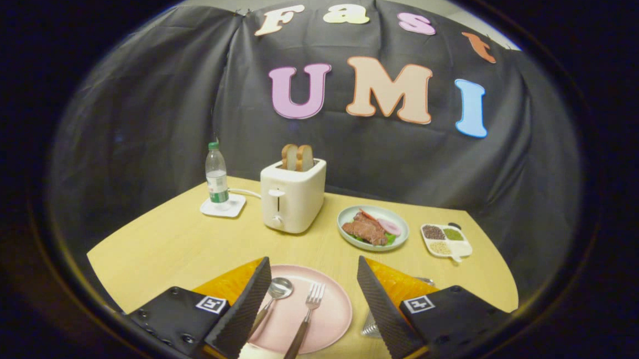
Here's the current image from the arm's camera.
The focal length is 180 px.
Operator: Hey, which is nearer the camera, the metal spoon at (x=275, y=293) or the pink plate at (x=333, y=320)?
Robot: the pink plate
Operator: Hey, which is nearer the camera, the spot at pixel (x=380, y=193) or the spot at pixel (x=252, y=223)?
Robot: the spot at pixel (x=252, y=223)
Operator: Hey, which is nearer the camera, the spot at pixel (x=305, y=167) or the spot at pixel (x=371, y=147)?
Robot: the spot at pixel (x=305, y=167)
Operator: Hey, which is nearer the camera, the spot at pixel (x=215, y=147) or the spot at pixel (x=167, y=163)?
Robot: the spot at pixel (x=215, y=147)
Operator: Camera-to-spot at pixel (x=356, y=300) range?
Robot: about 24.3cm
